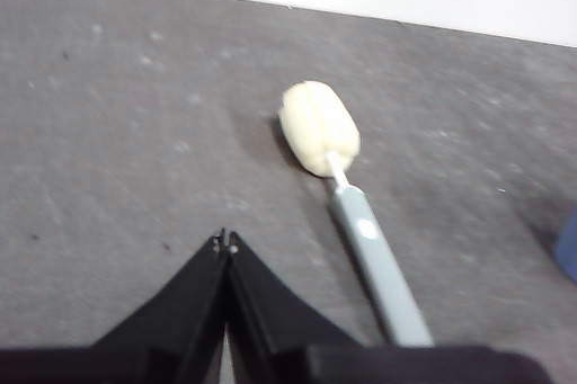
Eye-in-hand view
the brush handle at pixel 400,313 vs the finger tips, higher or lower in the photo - lower
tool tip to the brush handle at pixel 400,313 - 18.1 cm
